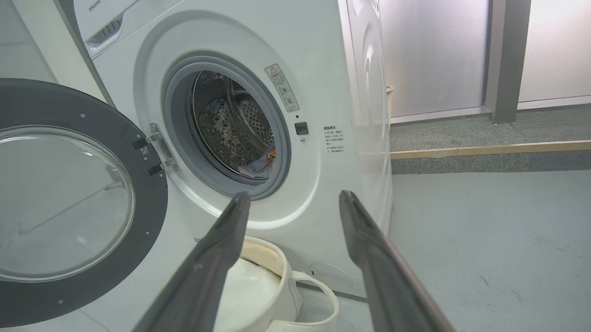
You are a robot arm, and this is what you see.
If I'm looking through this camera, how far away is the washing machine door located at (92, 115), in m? Roughly 0.475 metres
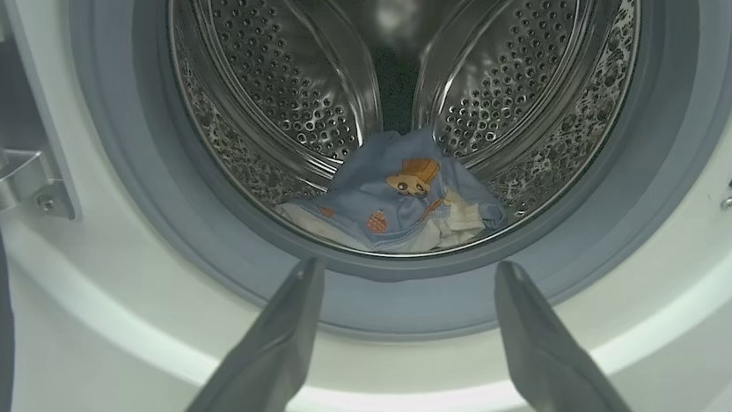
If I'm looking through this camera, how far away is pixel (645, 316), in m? Roughly 0.305 metres
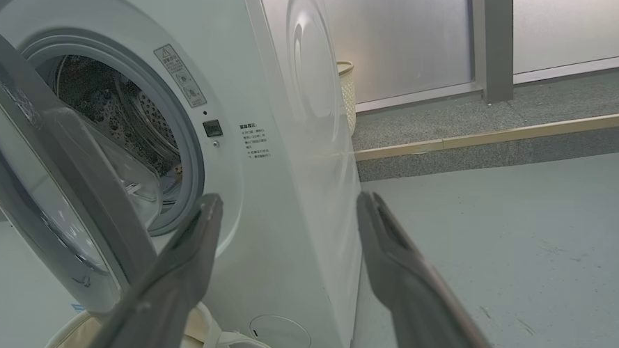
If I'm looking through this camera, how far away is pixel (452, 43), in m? Roughly 1.218 metres
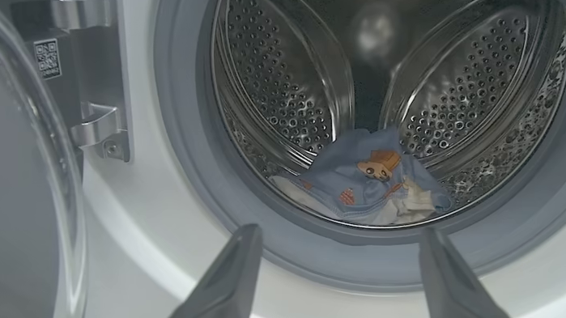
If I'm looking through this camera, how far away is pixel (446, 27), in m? Roughly 0.586 metres
